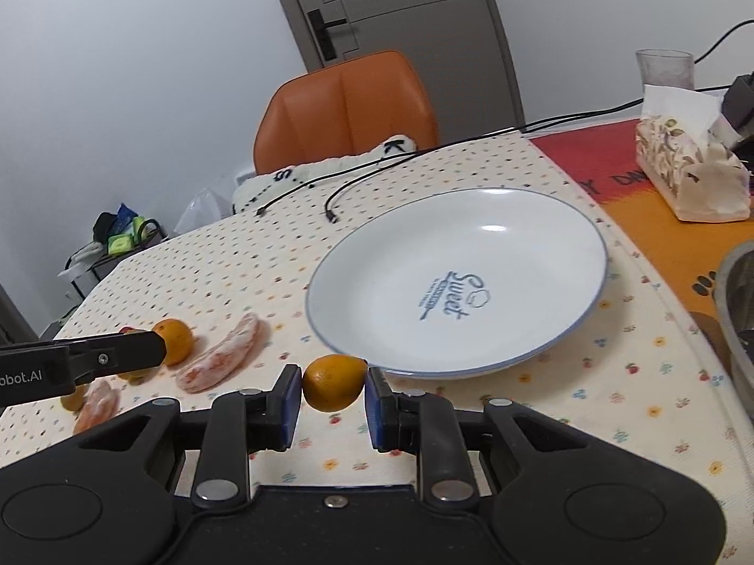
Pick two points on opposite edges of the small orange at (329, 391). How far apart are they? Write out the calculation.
True size ≈ 2.1 cm
Endpoints: (325, 413), (339, 354)
Size in the image = √((339 − 325)² + (413 − 354)²) = 61 px
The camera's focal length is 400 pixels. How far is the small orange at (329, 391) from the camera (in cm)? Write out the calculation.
Distance = focal length × true size / size in the image = 400 × 2.1 / 61 = 13.8 cm
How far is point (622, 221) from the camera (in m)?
0.283
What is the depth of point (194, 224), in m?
1.680
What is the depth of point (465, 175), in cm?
45.4
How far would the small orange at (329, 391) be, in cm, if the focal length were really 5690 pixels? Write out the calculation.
Distance = focal length × true size / size in the image = 5690 × 2.1 / 61 = 195.9 cm
